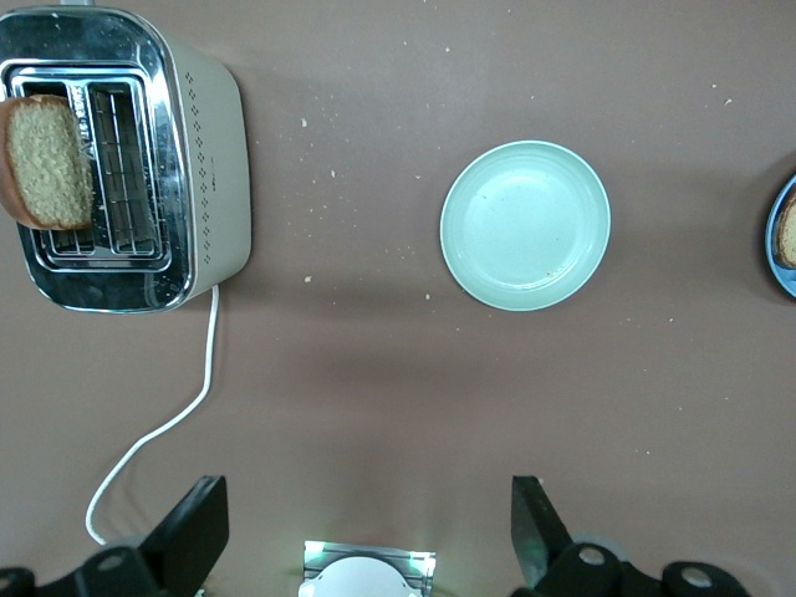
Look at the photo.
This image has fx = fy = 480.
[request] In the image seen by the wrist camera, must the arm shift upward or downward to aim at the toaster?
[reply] Go up.
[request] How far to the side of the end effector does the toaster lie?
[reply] Something like 18.8 centimeters left.
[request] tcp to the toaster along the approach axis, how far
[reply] 23.8 centimeters or so.
